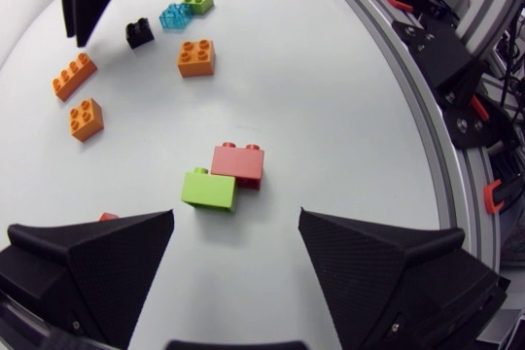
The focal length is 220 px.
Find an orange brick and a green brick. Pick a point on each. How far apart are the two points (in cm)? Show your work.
Orange brick: at (82, 68), depth ≈ 20.7 cm
Green brick: at (207, 189), depth ≈ 13.0 cm
Gap in the image plane ≈ 21.4 cm
Depth gap = 20.7 − 13.0 = 7.7 cm
Distance = √(gap in the image plane² + depth gap²) = √(21.4² + 7.7²) = 22.7 cm
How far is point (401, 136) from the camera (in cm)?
16.4
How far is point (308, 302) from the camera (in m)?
0.128
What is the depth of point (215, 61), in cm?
20.7
